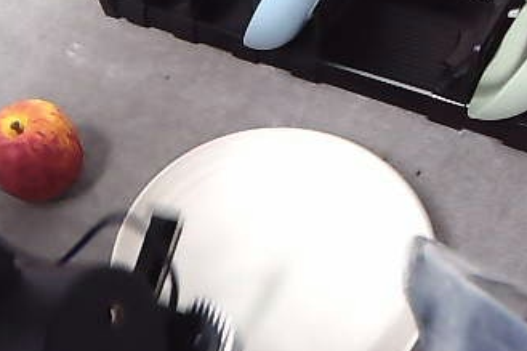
Query: Would the hand remain short of the pale plate @ x=300, y=223 following a 20 centimeters forward move along its axis?
1. No
2. Yes
Result: 2
Query: Check whether the apple lies right of the TCP.
1. Yes
2. No
Result: 2
Query: How far does the TCP still need to travel forward to reach the level of the apple?
1. 19.8 centimeters
2. 6.3 centimeters
3. 35.2 centimeters
4. 11.1 centimeters
Result: 3
Query: Is the pale plate @ x=300, y=223 leftwards compared to the claw?
1. Yes
2. No
Result: 2
